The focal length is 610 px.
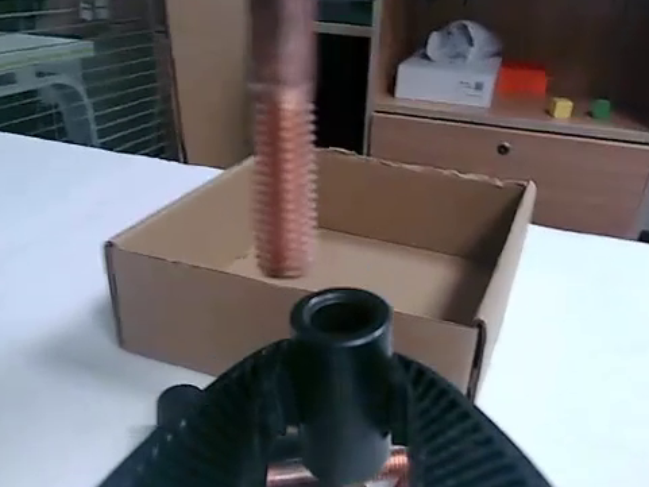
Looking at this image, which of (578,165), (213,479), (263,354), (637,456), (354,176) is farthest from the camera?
(578,165)

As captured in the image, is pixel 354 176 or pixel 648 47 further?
pixel 648 47

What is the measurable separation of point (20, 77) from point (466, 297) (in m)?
0.93

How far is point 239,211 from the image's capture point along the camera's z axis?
347mm

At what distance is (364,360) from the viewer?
0.12 m

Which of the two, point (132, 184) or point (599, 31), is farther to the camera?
point (599, 31)

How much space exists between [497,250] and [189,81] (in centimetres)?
93.4

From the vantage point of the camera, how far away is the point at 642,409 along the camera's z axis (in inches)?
9.61

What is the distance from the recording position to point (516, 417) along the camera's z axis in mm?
238

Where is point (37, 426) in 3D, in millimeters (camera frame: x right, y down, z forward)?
(-102, 65, 220)

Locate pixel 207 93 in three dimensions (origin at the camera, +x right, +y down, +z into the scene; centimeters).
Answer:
(-22.5, -28.8, 120.8)

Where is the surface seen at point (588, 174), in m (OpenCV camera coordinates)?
(0.465, -0.121, 1.052)

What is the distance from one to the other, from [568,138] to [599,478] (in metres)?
0.93

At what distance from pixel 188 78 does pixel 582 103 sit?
76.1cm

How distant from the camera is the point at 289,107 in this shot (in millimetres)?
100

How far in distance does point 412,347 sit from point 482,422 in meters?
0.12

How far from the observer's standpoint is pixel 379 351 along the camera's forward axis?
0.391 ft

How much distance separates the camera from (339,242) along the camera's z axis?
38.2 centimetres

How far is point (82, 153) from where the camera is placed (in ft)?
1.71

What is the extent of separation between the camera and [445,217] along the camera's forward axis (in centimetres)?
36.5

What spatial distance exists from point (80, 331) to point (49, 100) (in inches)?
36.48

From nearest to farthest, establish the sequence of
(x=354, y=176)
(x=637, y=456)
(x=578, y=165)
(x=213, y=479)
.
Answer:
(x=213, y=479)
(x=637, y=456)
(x=354, y=176)
(x=578, y=165)

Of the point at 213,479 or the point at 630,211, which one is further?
the point at 630,211
